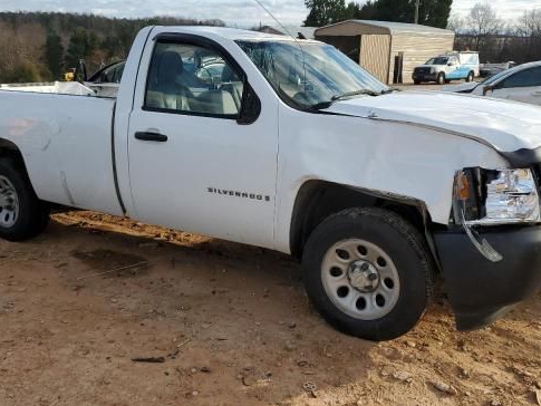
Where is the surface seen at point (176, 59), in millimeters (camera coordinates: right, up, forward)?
(-716, 1096, 4463)

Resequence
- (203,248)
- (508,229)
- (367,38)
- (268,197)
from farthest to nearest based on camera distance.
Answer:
(367,38) → (203,248) → (268,197) → (508,229)

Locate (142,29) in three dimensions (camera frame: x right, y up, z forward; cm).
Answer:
(-105, 141, 475)

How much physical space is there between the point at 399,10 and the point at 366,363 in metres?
63.7

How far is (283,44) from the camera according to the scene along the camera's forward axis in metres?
4.59

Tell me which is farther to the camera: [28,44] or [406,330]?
[28,44]

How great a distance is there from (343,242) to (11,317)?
2416 mm

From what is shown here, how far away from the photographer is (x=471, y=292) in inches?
133

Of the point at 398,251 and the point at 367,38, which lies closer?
the point at 398,251

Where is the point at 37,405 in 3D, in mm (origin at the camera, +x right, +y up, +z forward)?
(-1242, -1078, 3148)

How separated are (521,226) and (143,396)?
2.31 metres

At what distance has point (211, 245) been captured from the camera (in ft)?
18.6

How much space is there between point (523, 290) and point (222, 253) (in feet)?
9.33

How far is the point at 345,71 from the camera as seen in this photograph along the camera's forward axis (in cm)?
470

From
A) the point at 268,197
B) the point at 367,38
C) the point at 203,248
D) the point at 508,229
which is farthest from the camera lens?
the point at 367,38

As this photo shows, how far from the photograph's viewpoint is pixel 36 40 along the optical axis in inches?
1803

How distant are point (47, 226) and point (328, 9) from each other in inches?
2430

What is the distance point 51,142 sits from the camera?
5067 millimetres

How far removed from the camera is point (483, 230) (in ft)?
11.0

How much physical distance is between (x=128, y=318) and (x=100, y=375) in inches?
29.8

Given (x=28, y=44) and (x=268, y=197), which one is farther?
(x=28, y=44)

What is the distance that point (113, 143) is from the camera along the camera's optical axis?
4.61 meters

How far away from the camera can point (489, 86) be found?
994 cm
